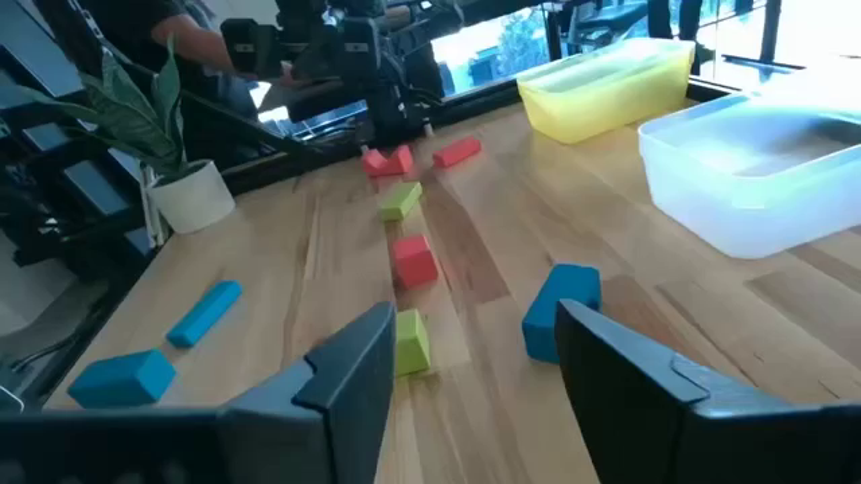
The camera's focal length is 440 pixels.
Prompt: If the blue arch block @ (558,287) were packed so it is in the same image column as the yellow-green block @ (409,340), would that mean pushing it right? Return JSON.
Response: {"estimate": "no"}

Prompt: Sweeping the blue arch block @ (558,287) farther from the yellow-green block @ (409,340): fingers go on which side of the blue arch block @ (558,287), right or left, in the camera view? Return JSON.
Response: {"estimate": "left"}

